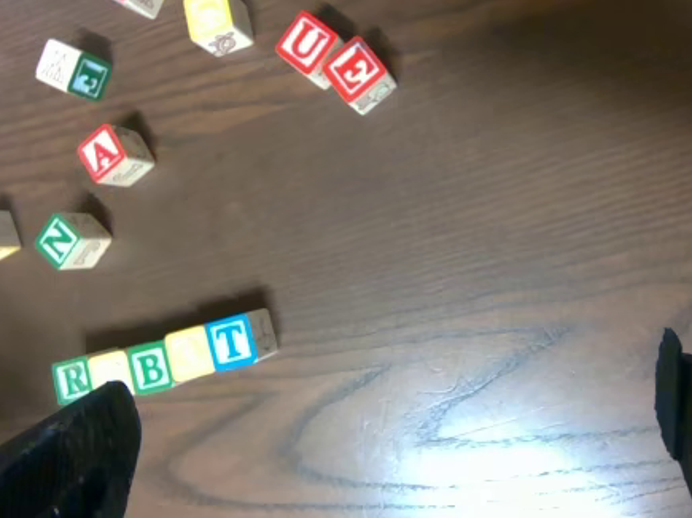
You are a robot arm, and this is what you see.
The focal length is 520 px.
How far is it from the fingertips to the pale yellow cube at (107, 364) (cm)? A rough figure will do.
30 centimeters
